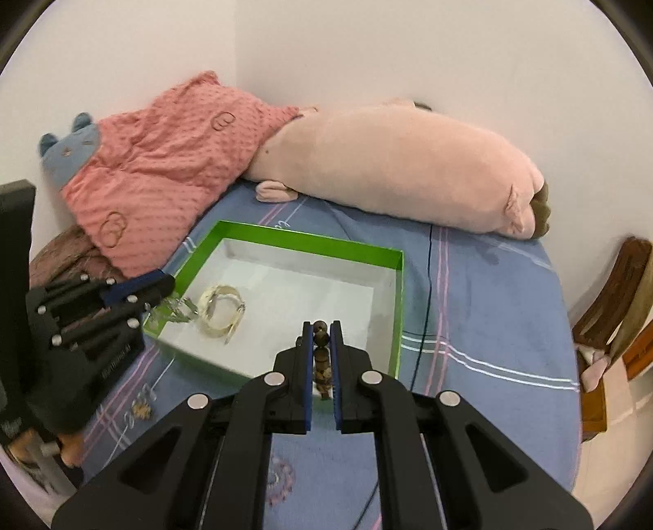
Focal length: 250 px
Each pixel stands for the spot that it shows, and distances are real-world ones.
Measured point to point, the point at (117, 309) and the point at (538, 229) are 731 mm apart.
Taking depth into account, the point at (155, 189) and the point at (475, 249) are 623 mm apart.
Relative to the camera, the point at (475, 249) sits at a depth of 446 mm.
